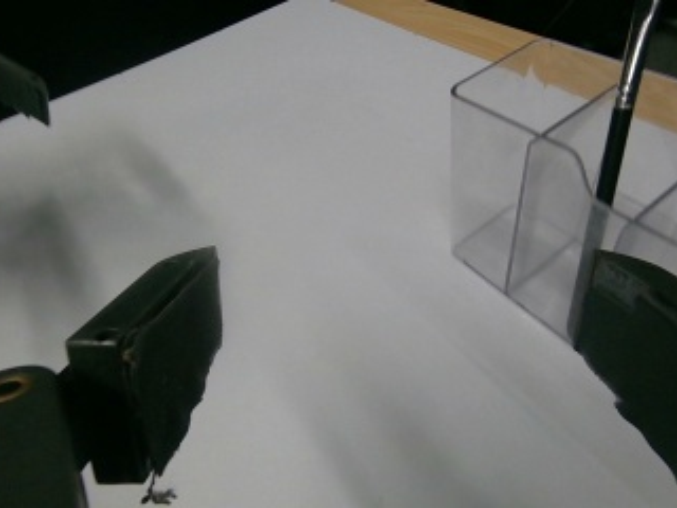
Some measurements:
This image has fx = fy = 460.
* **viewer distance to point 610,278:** 8 centimeters
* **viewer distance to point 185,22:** 66 centimeters
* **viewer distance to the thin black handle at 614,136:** 18 centimeters
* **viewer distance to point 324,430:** 21 centimeters
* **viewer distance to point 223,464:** 21 centimeters
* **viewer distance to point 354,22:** 49 centimeters
